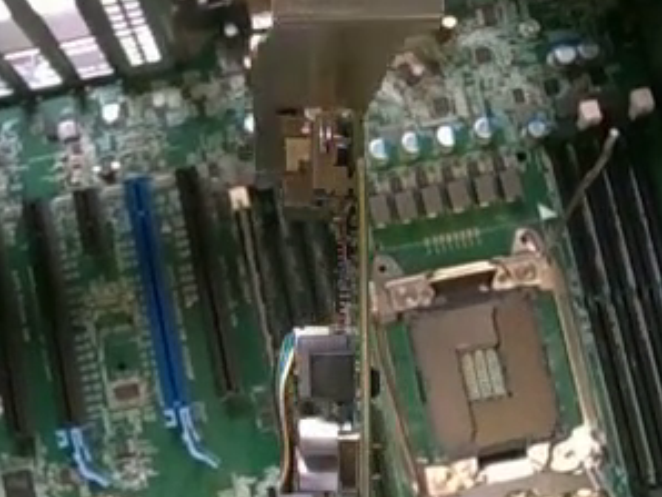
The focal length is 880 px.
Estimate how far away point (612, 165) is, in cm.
33.6
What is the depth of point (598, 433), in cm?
32.5
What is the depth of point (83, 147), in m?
0.352
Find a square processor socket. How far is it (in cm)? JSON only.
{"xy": [478, 353], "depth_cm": 33.3}
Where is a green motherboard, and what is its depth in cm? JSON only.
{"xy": [123, 447], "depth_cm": 33.6}
